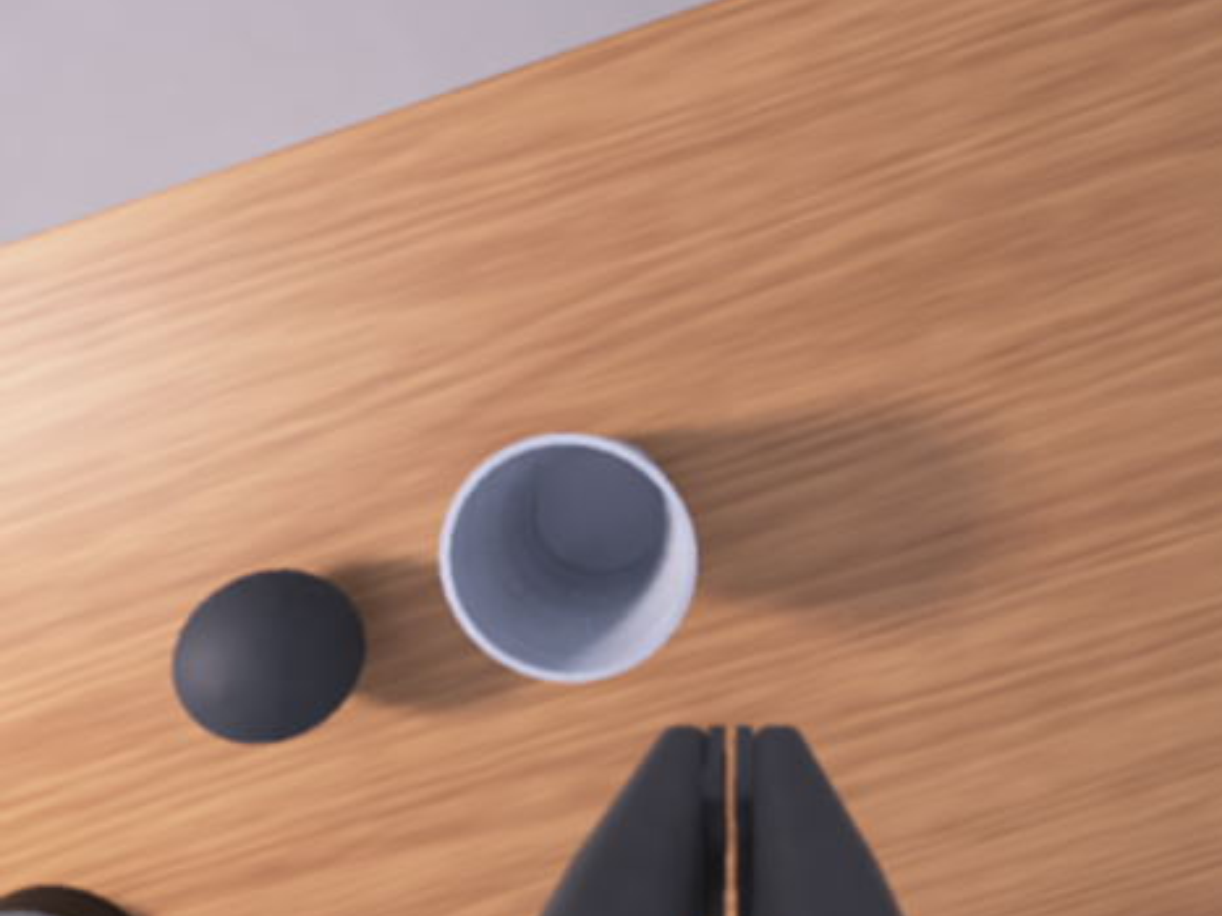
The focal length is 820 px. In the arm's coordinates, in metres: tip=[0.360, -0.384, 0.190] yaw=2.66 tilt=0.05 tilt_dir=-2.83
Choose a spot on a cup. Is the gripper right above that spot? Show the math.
Cup: pixel (569, 556)
Going straight down, the gripper lands at: (723, 454)
Error right in the picture ≈ -0.066 m
Error up in the picture ≈ -0.041 m
Picture right, in the arm's axes = (cos(yaw), sin(yaw)) = (cos(2.66), sin(2.66)) = (-0.886, 0.463)
Picture up, in the arm's axes = (-sin(yaw), cos(yaw)) = (-0.463, -0.886)
Move = error right · picture right + error up · picture up = -0.066 · (-0.886, 0.463) + (-0.041) · (-0.463, -0.886) = (0.077, 0.006) m
Goal = tip + move = (0.360, -0.384) + (0.077, 0.006) = (0.437, -0.378) m
Distance to move = √(0.077² + 0.006²) = 0.077 m
Lined up (within 0.02 m)? 0.077 ≥ 0.02, so no
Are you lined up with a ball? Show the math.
Ball: pixel (268, 655)
Going straight down, the gripper lands at: (723, 454)
Error right in the picture ≈ -0.164 m
Error up in the picture ≈ -0.059 m
Picture right, in the arm's axes = (cos(yaw), sin(yaw)) = (cos(2.66), sin(2.66)) = (-0.886, 0.463)
Picture up, in the arm's axes = (-sin(yaw), cos(yaw)) = (-0.463, -0.886)
Move = error right · picture right + error up · picture up = -0.164 · (-0.886, 0.463) + (-0.059) · (-0.463, -0.886) = (0.173, -0.024) m
Goal = tip + move = (0.360, -0.384) + (0.173, -0.024) = (0.533, -0.408) m
Distance to move = √(0.173² + (-0.024)²) = 0.175 m
Lined up (within 0.02 m)? 0.175 ≥ 0.02, so no
